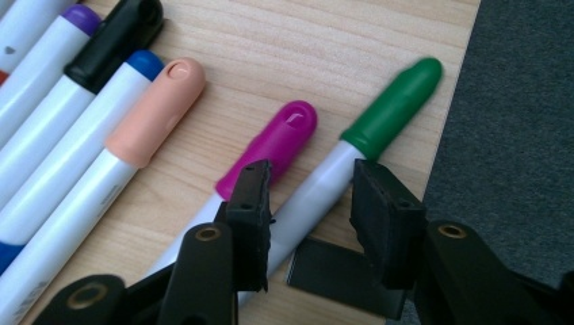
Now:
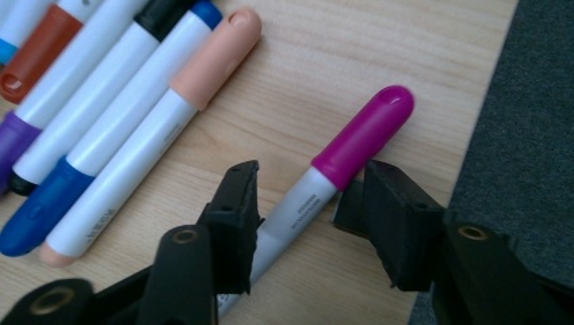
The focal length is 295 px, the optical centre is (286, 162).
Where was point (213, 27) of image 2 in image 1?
[152, 79]
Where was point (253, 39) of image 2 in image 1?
[196, 91]
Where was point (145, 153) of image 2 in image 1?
[80, 218]
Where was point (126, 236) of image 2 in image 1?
hidden
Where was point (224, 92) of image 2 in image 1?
[169, 145]
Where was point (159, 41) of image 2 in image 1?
[93, 94]
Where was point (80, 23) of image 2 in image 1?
[5, 74]
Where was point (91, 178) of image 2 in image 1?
[19, 247]
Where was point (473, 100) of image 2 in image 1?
[427, 149]
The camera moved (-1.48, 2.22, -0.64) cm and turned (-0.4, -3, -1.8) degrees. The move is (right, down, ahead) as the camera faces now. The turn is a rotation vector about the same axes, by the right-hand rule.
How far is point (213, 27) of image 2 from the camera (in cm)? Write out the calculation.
Match in image 1: (152, 79)
Lens distortion: small
Without the rotation = (152, 79) rotated by (0.4, 3, 1.8) degrees = (173, 75)
Disparity in y = 75 - 27 = 48 px
Pixels from centre = 75 - 162 = -87 px
Depth = (focal length · move down - pixels from centre · move ahead) / disparity = (295 · 2.22 - (-87) · (-0.64)) / 48 = (654.9 - 55.68) / 48 = 599.22 / 48 = 12.5 cm
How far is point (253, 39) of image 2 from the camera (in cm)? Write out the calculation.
Match in image 1: (196, 91)
Lens distortion: small
Without the rotation = (196, 91) rotated by (0.4, 3, 1.8) degrees = (215, 87)
Disparity in y = 87 - 39 = 48 px
Pixels from centre = 87 - 162 = -75 px
Depth = (focal length · move down - pixels from centre · move ahead) / disparity = (295 · 2.22 - (-75) · (-0.64)) / 48 = (654.9 - 48) / 48 = 606.9 / 48 = 12.6 cm
